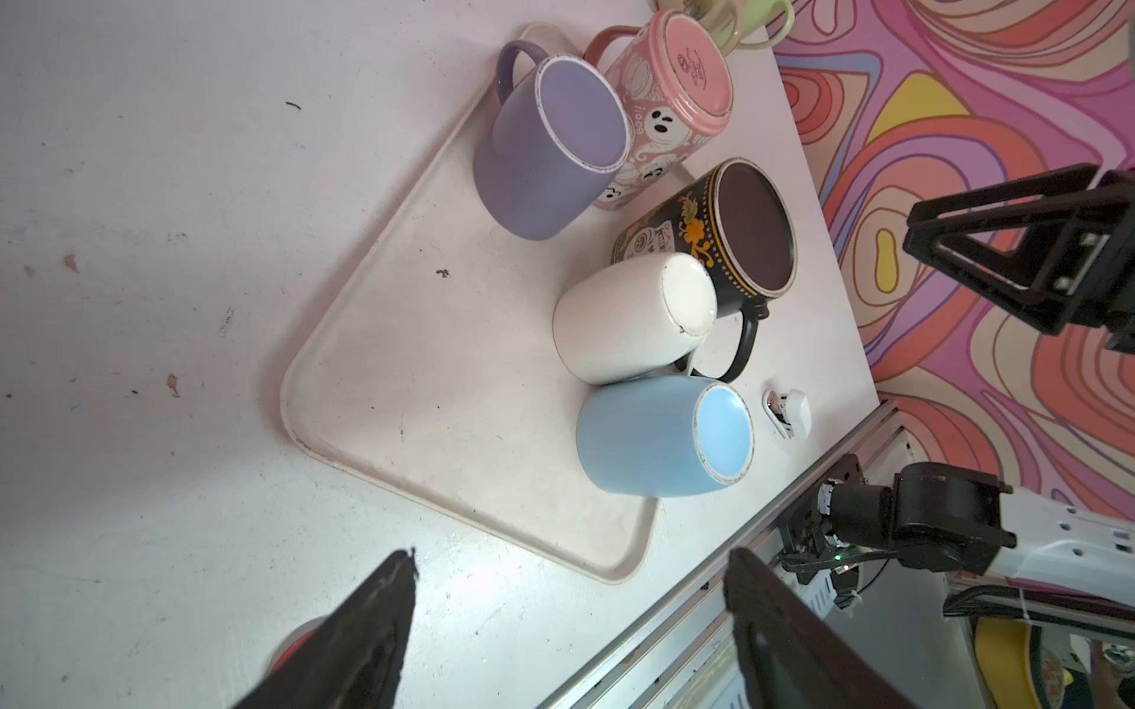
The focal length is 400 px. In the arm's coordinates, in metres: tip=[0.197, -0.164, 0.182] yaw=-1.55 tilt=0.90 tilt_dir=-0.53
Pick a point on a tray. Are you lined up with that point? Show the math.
Tray: at (431, 394)
Going straight down, the gripper lands at: (403, 511)
Offset right in the picture ≈ 0.009 m
Offset up in the picture ≈ 0.065 m
Picture right, in the arm's axes = (cos(yaw), sin(yaw)) = (cos(-1.55), sin(-1.55)) = (0.021, -1.000)
Picture up, in the arm's axes = (-sin(yaw), cos(yaw)) = (1.000, 0.021)
Move = offset right × picture right + offset up × picture up = 0.009 × (0.021, -1.000) + 0.065 × (1.000, 0.021) = (0.065, -0.008) m
New position = tip + move = (0.197, -0.164) + (0.065, -0.008) = (0.262, -0.172) m
Distance to move = √(0.065² + (-0.008)²) = 0.065 m
Lined up (within 0.02 m)? 0.065 ≥ 0.02, so no
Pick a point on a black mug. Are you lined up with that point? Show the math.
Black mug: at (723, 220)
Going straight down, the gripper lands at: (403, 511)
Offset right in the picture ≈ 0.164 m
Offset up in the picture ≈ 0.175 m
Picture right, in the arm's axes = (cos(yaw), sin(yaw)) = (cos(-1.55), sin(-1.55)) = (0.021, -1.000)
Picture up, in the arm's axes = (-sin(yaw), cos(yaw)) = (1.000, 0.021)
Move = offset right × picture right + offset up × picture up = 0.164 × (0.021, -1.000) + 0.175 × (1.000, 0.021) = (0.178, -0.160) m
New position = tip + move = (0.197, -0.164) + (0.178, -0.160) = (0.375, -0.324) m
Distance to move = √(0.178² + (-0.160)²) = 0.239 m
Lined up (within 0.02 m)? 0.239 ≥ 0.02, so no
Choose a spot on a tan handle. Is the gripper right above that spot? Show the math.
Tan handle: at (605, 35)
Going straight down, the gripper lands at: (403, 511)
Offset right in the picture ≈ 0.113 m
Offset up in the picture ≈ 0.354 m
Picture right, in the arm's axes = (cos(yaw), sin(yaw)) = (cos(-1.55), sin(-1.55)) = (0.021, -1.000)
Picture up, in the arm's axes = (-sin(yaw), cos(yaw)) = (1.000, 0.021)
Move = offset right × picture right + offset up × picture up = 0.113 × (0.021, -1.000) + 0.354 × (1.000, 0.021) = (0.356, -0.106) m
New position = tip + move = (0.197, -0.164) + (0.356, -0.106) = (0.553, -0.270) m
Distance to move = √(0.356² + (-0.106)²) = 0.371 m
Lined up (within 0.02 m)? 0.371 ≥ 0.02, so no
